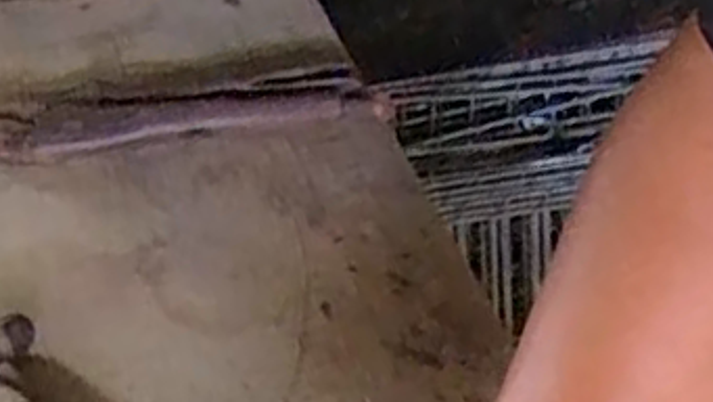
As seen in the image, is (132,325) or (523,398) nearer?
(523,398)

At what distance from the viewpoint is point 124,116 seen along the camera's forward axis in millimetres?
634

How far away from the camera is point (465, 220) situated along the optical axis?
1.01 metres

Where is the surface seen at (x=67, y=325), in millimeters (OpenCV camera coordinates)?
(-133, 57, 536)

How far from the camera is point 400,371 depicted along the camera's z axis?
52.8 cm

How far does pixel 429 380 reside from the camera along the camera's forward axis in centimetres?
52.4

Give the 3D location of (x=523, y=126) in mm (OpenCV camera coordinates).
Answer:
(159, -71, 1125)

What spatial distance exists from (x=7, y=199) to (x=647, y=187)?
0.34 metres

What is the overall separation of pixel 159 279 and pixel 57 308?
0.05 m

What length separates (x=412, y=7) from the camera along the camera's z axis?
107.7 centimetres

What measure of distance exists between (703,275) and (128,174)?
32.4 cm

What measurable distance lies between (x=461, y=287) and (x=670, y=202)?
18.4 centimetres

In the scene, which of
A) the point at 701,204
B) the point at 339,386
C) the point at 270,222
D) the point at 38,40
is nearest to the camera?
the point at 701,204

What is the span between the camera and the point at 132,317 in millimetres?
542

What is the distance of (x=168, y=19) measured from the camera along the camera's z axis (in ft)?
2.38

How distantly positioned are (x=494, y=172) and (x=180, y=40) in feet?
1.39

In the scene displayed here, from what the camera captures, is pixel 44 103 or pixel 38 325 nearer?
pixel 38 325

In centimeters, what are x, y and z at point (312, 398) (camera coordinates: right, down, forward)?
(-1.9, 8.6, 51.4)

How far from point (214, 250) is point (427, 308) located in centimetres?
10.7

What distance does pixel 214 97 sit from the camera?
25.37 inches

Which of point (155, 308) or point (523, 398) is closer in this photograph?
point (523, 398)

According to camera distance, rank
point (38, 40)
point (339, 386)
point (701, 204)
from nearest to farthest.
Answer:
point (701, 204), point (339, 386), point (38, 40)

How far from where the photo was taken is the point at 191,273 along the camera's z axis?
1.845ft
